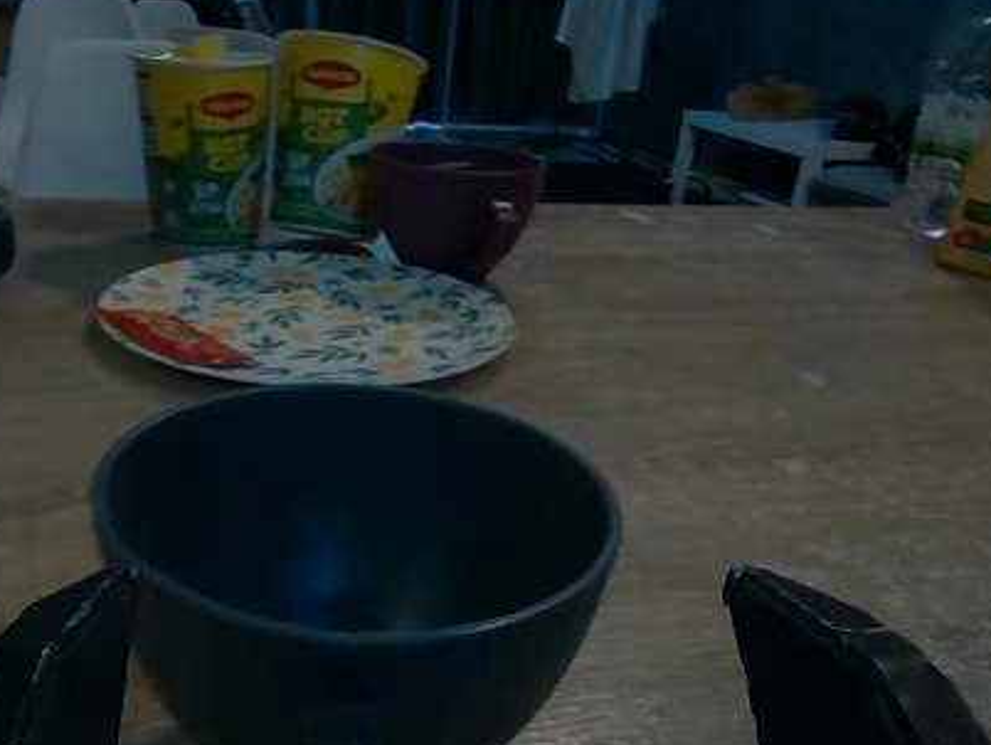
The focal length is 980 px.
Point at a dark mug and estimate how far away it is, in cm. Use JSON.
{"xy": [375, 566], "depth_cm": 23.3}
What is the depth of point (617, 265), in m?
0.60
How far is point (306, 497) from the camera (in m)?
0.23
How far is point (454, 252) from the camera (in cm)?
52.6
